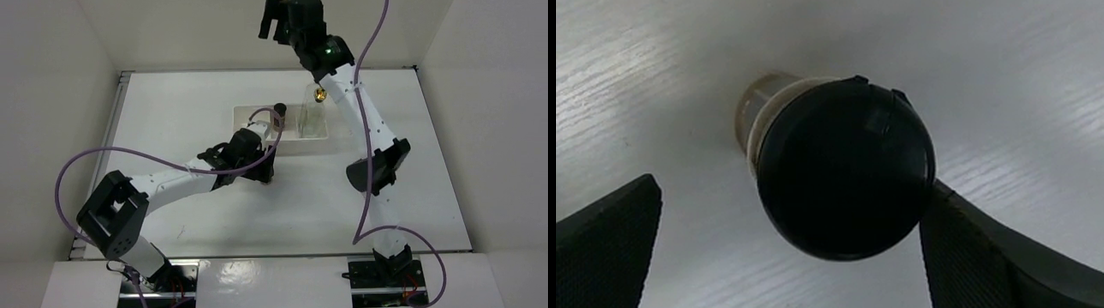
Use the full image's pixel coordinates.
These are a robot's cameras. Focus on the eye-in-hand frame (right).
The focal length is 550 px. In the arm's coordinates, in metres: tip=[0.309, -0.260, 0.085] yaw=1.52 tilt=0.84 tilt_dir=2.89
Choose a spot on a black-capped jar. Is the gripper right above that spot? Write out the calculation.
Black-capped jar: pixel (842, 167)
Where the gripper would land: (784, 184)
Gap right in the picture ≈ 0.007 m
Gap up in the picture ≈ 0.009 m
Picture right, in the arm's axes = (cos(yaw), sin(yaw)) = (cos(1.52), sin(1.52)) = (0.051, 0.999)
Picture up, in the arm's axes = (-sin(yaw), cos(yaw)) = (-0.999, 0.051)
Move = gap right × picture right + gap up × picture up = 0.007 × (0.051, 0.999) + 0.009 × (-0.999, 0.051) = (-0.009, 0.007) m
New position = tip + move = (0.309, -0.260) + (-0.009, 0.007) = (0.300, -0.253) m
Length of the move = √((-0.009)² + 0.007²) = 0.011 m
Lined up (within 0.02 m)? 0.011 < 0.02, so yes
